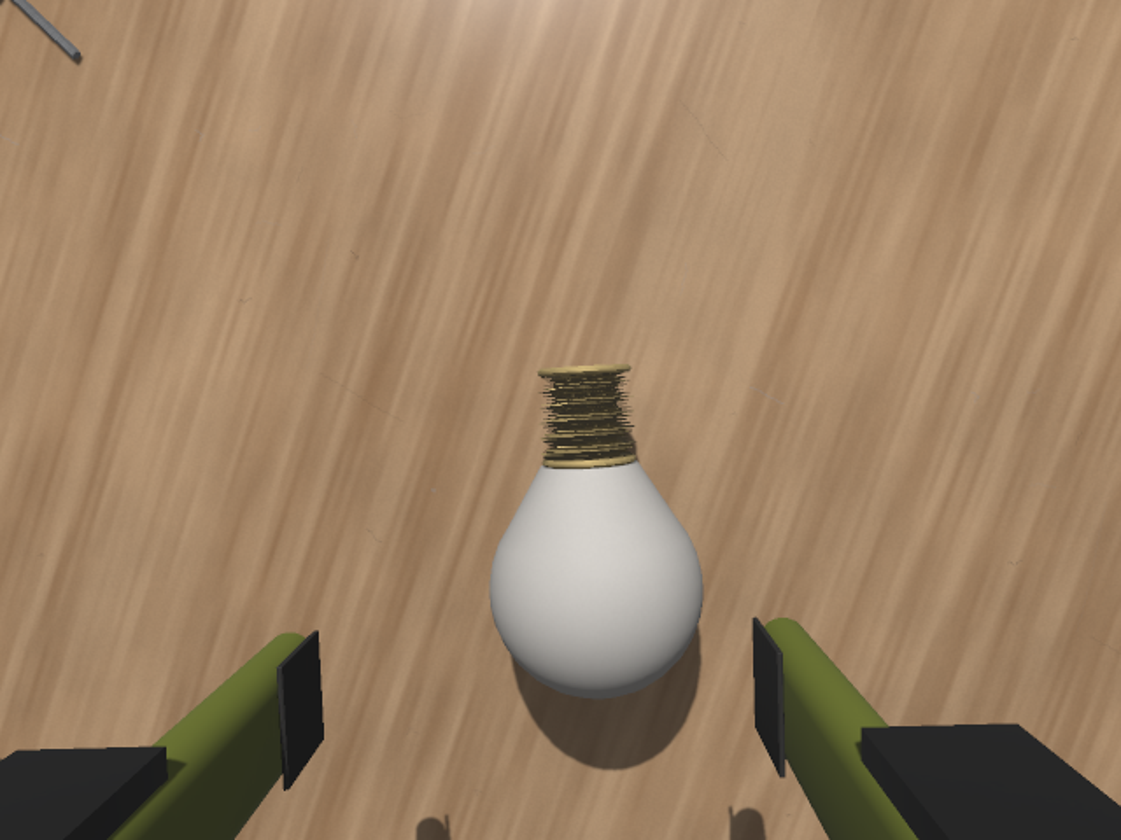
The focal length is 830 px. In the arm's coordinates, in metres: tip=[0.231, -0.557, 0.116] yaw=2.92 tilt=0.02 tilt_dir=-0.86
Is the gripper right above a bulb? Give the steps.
Bulb: at (594, 553)
Where the gripper would land: (547, 616)
Error right in the image ≈ 0.012 m
Error up in the image ≈ 0.015 m
Image right, in the arm's axes = (cos(yaw), sin(yaw)) = (cos(2.92), sin(2.92)) = (-0.976, 0.220)
Image up, in the arm's axes = (-sin(yaw), cos(yaw)) = (-0.220, -0.976)
Move = error right * image right + error up * image up = 0.012 * (-0.976, 0.220) + 0.015 * (-0.220, -0.976) = (-0.015, -0.012) m
New position = tip + move = (0.231, -0.557) + (-0.015, -0.012) = (0.216, -0.569) m
Distance to move = sqrt((-0.015)^2 + (-0.012)^2) = 0.019 m
Lined up (within 0.02 m)? 0.019 < 0.02, so yes
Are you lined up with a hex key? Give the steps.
Hex key: at (48, 28)
Where the gripper would land: (547, 616)
Error right in the image ≈ -0.146 m
Error up in the image ≈ 0.166 m
Image right, in the arm's axes = (cos(yaw), sin(yaw)) = (cos(2.92), sin(2.92)) = (-0.976, 0.220)
Image up, in the arm's axes = (-sin(yaw), cos(yaw)) = (-0.220, -0.976)
Move = error right * image right + error up * image up = -0.146 * (-0.976, 0.220) + 0.166 * (-0.220, -0.976) = (0.106, -0.194) m
New position = tip + move = (0.231, -0.557) + (0.106, -0.194) = (0.337, -0.751) m
Distance to move = sqrt(0.106^2 + (-0.194)^2) = 0.221 m
Lined up (within 0.02 m)? 0.221 >= 0.02, so no
